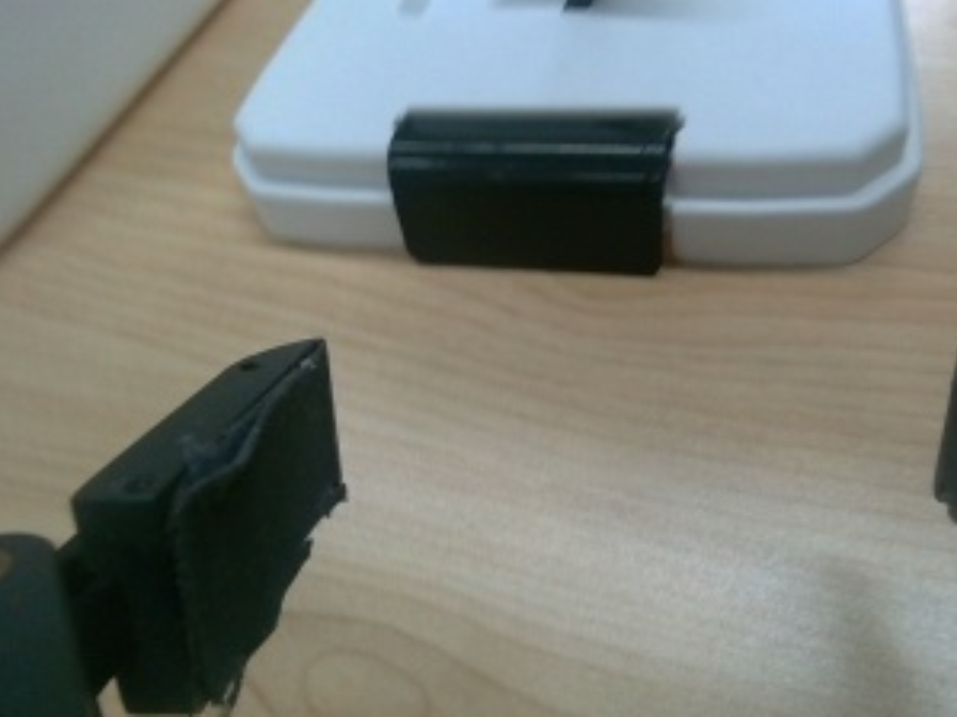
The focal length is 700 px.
A grasp on the black latch at (532, 190) requires a jaw opening of about 3.8 cm.
Based on the photo, the length of the black latch at (532, 190) is estimated at 6.7 cm.
In camera coordinates, the lid at (731, 94) has a depth of 16.6 cm.
